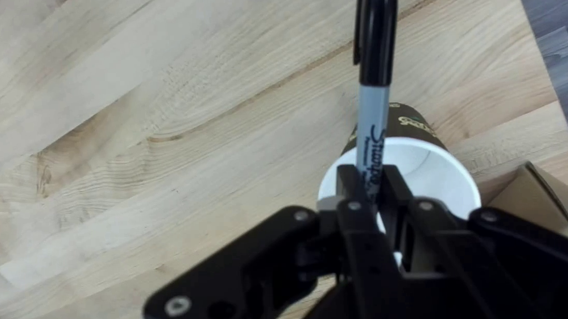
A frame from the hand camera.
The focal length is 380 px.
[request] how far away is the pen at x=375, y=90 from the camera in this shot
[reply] The camera is separated from the pen at x=375, y=90 by 0.145 meters.
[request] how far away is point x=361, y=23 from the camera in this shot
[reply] The camera is separated from point x=361, y=23 by 0.143 meters.
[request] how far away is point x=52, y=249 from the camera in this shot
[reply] The camera is separated from point x=52, y=249 by 0.463 meters.
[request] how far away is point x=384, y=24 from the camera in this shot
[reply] The camera is separated from point x=384, y=24 by 0.137 meters.
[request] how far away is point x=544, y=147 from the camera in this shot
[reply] The camera is separated from point x=544, y=147 by 0.286 meters.
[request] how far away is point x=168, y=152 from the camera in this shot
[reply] The camera is separated from point x=168, y=152 by 0.365 meters.
